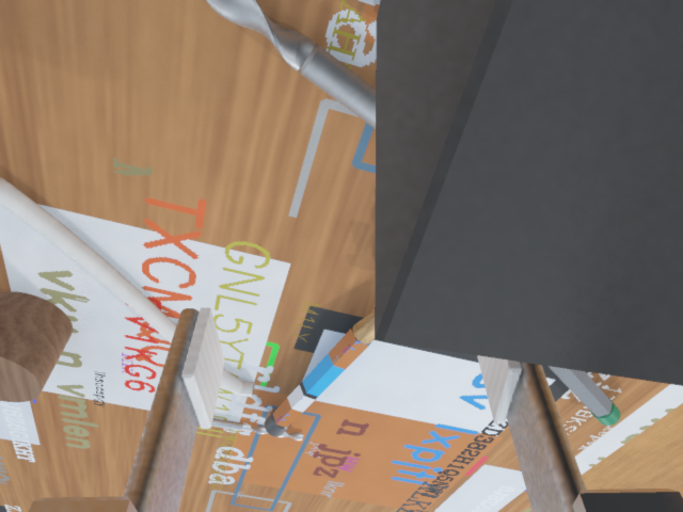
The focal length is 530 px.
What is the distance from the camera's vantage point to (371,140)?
14.9cm

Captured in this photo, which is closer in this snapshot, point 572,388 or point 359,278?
point 359,278

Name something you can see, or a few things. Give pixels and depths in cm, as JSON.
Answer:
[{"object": "cylinder", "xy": [29, 344], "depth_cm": 19.2}, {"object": "pencil", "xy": [322, 376], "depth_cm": 21.3}]

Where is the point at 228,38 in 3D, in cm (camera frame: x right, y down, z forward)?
(-2.8, -5.4, 13.1)

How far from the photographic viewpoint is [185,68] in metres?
0.14

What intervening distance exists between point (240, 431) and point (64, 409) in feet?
0.29

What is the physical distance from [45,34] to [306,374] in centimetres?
15.7

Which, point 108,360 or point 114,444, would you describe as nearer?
point 108,360

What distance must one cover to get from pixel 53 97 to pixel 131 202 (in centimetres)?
3.7

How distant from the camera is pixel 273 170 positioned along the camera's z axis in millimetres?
157

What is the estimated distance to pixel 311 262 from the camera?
0.18 metres

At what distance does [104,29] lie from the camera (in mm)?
131

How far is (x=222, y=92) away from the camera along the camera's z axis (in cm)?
14.1

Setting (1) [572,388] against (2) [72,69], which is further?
(1) [572,388]

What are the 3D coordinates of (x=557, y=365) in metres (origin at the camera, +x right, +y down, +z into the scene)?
(0.023, 0.012, 0.057)

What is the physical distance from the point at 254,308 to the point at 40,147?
0.09 metres

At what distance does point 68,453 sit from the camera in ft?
0.97

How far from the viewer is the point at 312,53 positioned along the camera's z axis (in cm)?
12.6
